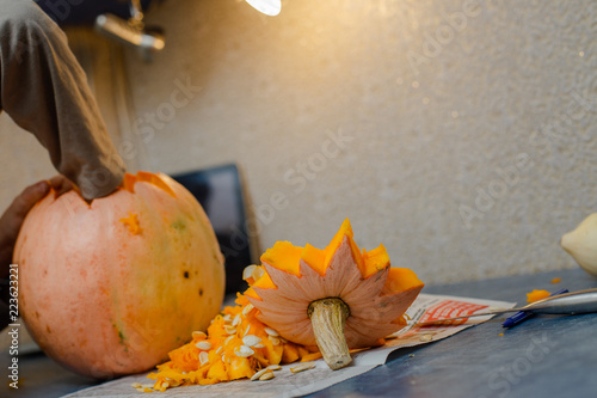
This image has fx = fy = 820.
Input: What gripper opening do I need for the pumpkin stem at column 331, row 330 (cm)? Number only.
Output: 3.0
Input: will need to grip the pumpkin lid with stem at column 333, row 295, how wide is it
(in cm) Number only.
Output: 17.0
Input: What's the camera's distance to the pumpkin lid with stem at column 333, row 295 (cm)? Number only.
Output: 84.4
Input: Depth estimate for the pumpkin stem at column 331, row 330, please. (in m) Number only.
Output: 0.829
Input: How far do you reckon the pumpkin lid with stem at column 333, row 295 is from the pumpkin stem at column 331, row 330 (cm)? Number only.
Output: 3.7
